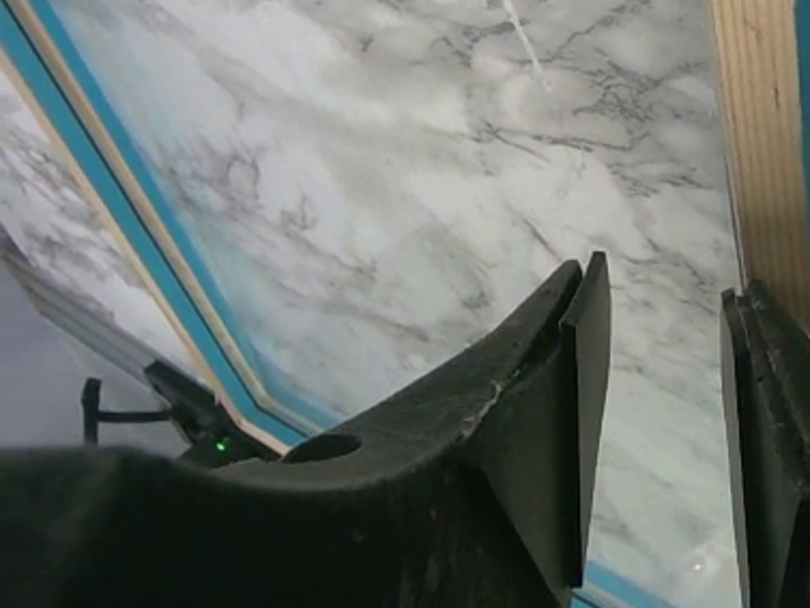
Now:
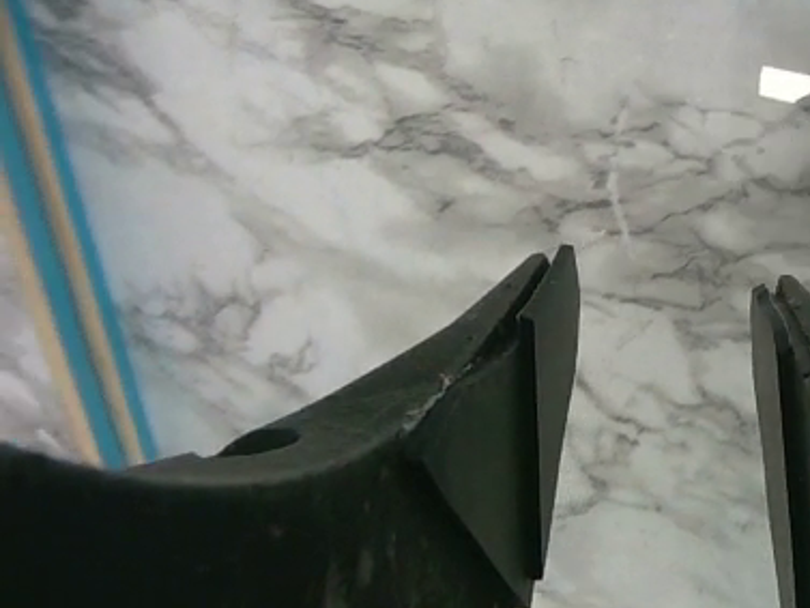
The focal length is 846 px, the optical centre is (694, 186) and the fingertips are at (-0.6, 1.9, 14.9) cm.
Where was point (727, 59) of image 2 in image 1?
out of view
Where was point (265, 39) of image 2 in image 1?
out of view
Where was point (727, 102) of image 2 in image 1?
out of view
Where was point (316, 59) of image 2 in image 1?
out of view
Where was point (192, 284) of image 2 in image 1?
[201, 143]
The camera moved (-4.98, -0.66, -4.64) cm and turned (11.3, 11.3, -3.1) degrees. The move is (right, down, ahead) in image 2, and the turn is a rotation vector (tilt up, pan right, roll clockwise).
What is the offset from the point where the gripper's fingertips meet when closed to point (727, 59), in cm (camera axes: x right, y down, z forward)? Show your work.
In image 1: out of view, so can't triangulate
Depth ≈ 18.8 cm
Right of the camera = (x - centre x) × depth / focal length = (727 - 694) × 18.8 / 846 = 0.7 cm
Down from the camera = (y - centre y) × depth / focal length = (59 - 186) × 18.8 / 846 = -2.8 cm
From the fingertips = (right, down, depth) - fingertips = (0.7, -2.8, 18.8) - (-0.6, 1.9, 14.9) = (1.3, -4.7, 3.9) cm
If I closed now, would that point be between the fingertips? no
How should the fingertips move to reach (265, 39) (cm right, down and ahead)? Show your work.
In image 1: out of view, so can't triangulate
Depth ≈ 24.4 cm
Right of the camera = (x - centre x) × depth / focal length = (265 - 694) × 24.4 / 846 = -12.4 cm
Down from the camera = (y - centre y) × depth / focal length = (39 - 186) × 24.4 / 846 = -4.2 cm
From the fingertips = (right, down, depth) - fingertips = (-12.4, -4.2, 24.4) - (-0.6, 1.9, 14.9) = (-11.8, -6.1, 9.5) cm
If I closed now, would that point be between the fingertips? no
